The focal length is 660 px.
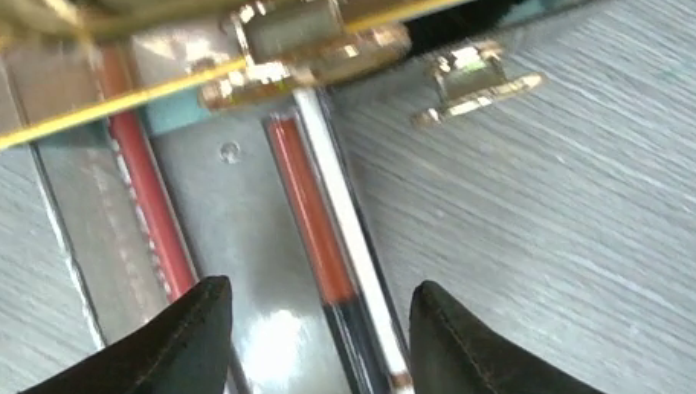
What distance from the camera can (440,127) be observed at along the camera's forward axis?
23.2cm

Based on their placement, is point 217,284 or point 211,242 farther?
point 211,242

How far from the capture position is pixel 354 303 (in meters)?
0.221

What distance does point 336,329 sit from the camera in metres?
0.222

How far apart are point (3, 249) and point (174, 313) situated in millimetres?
154

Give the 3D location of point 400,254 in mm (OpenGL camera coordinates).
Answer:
(18, -20, -234)

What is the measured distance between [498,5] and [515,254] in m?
0.095

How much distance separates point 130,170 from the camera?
0.222m

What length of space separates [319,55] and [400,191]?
0.122m

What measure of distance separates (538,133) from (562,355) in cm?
7.9

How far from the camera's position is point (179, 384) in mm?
96

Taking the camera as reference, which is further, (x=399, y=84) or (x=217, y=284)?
(x=399, y=84)

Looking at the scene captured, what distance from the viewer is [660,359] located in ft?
0.769

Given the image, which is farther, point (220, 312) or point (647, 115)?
point (647, 115)

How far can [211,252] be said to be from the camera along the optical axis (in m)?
0.236

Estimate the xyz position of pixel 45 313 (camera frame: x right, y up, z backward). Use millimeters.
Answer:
(-112, -43, -238)

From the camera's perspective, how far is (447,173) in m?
0.233

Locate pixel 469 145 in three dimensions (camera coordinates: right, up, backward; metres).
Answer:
(0.042, 0.018, -0.232)

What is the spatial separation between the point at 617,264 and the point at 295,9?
0.552ft

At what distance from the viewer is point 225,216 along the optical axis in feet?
0.770

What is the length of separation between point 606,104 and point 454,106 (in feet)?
0.243
